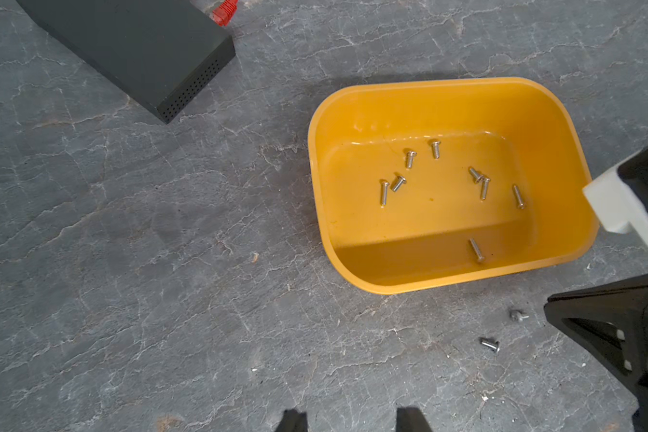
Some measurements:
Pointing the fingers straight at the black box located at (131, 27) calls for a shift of 194 mm to the left and 122 mm up.
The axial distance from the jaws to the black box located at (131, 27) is 284 mm.
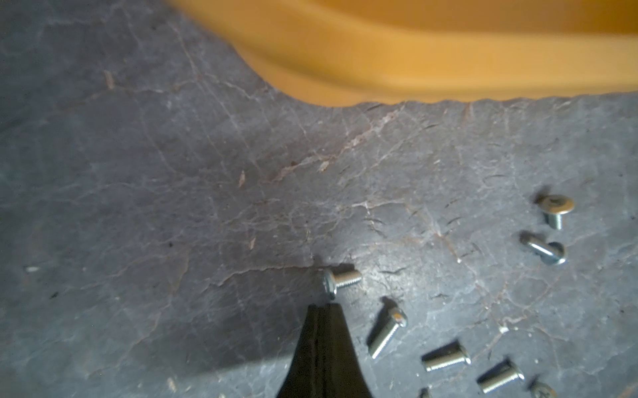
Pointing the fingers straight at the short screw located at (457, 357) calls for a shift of 67 mm to the right and 29 mm down.
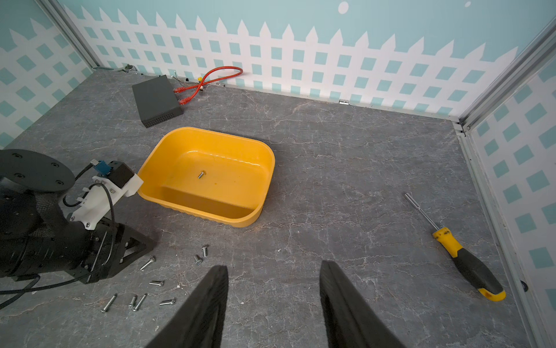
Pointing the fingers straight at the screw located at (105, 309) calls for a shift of 265 mm to the left and 232 mm down.
